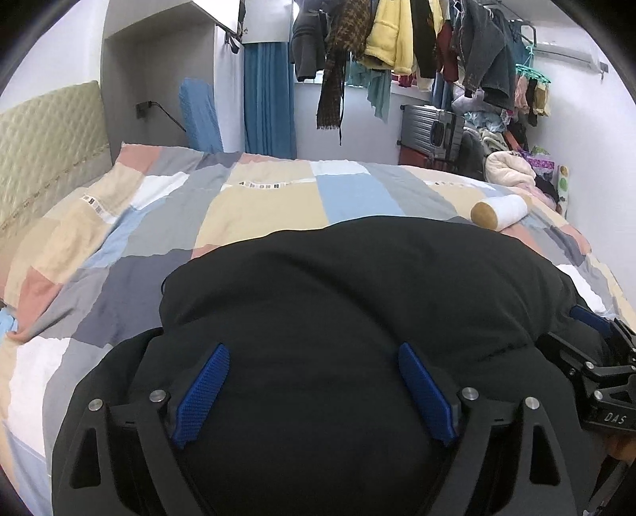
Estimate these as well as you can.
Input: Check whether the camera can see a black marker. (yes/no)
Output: No.
Input: Find the grey suitcase and give the pixel.
Output: (433, 127)
Input: Point to a large black padded garment, then give the depth in inches.
Output: (357, 301), 5.5 inches
Input: please estimate depth for the patchwork bed cover at (254, 206)
Use inches.
Output: Estimated at 18.2 inches.
Input: So is pixel (270, 96) further from the camera than 130 inches, would you say? (yes/no)
Output: No.
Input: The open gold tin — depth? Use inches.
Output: I can't spot any open gold tin.
